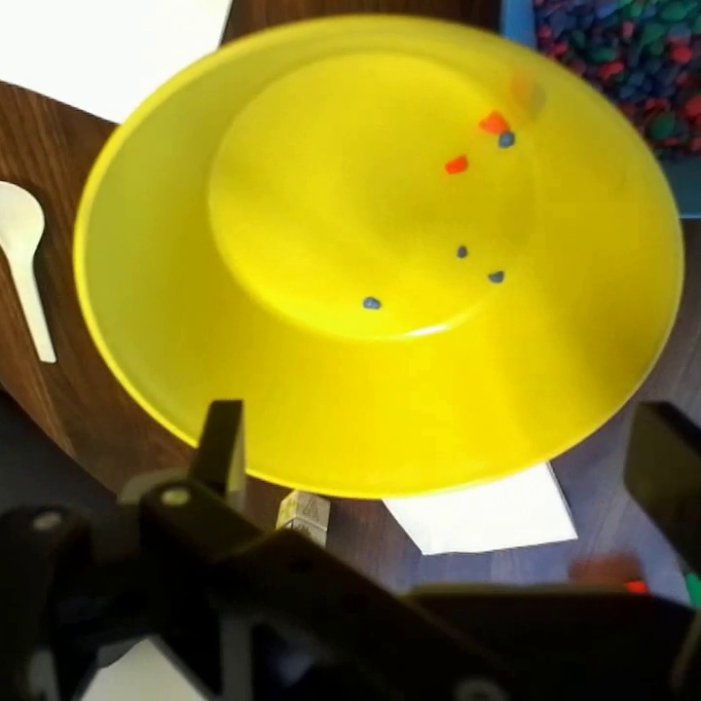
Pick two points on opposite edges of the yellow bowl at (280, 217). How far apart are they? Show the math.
True size ≈ 17.0 cm
Edges: (75, 275), (680, 237)
Size in the image = √((680 − 75)² + (275 − 237)²) = 606 px
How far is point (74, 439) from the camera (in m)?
0.557
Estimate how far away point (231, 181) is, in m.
0.257
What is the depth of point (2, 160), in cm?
39.4
